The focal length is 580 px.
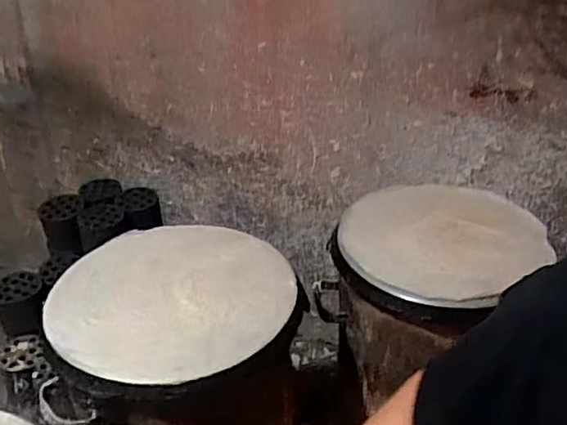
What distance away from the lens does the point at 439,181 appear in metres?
1.606

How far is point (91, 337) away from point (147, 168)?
1.028 meters

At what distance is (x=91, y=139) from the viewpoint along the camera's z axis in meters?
1.747

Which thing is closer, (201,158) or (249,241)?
(249,241)

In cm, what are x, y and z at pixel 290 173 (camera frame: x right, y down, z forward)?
(2.1, -11.2, 167.3)

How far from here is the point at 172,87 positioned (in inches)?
63.61

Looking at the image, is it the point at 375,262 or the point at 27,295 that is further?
the point at 27,295

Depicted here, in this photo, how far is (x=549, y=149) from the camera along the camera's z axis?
1.504 metres

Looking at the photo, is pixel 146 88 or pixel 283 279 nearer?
pixel 283 279

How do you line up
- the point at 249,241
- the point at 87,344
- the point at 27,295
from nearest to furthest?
the point at 87,344 < the point at 249,241 < the point at 27,295

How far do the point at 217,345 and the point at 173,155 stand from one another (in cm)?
101.8

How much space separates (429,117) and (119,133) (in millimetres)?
889

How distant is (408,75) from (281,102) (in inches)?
13.39

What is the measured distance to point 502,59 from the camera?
55.80 inches

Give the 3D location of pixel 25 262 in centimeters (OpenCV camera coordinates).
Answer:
(-94.7, 18.5, 216.6)

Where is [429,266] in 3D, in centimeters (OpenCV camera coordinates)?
(25.6, 9.5, 100.8)

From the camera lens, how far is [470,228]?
3.528 ft

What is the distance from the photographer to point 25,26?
1.603 m

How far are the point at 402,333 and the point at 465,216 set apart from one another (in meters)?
0.271

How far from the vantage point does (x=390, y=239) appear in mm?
1055

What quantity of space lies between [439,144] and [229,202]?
0.642 m

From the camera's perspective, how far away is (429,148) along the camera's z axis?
1.563m

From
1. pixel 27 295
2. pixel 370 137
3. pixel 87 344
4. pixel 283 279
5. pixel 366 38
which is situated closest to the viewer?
pixel 87 344
